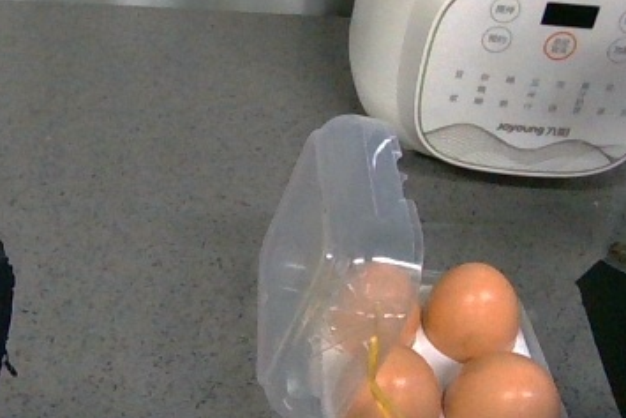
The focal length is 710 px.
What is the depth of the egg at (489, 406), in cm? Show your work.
Actual size ~ 4.4 cm
Edge pixels: (443, 406), (559, 406)
Apparent size = 559 - 443 = 116 px
Distance from the camera = focal length * actual size / apparent size = 710 * 4.4 / 116 = 26.9 cm
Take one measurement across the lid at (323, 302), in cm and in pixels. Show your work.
Actual size ~ 11.3 cm
Edge pixels: (277, 412), (394, 136)
Apparent size = sqrt((394 - 277)**2 + (412 - 136)**2) = 300 px
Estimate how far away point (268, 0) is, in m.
0.69
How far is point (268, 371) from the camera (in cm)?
25.8
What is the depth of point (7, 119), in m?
0.52
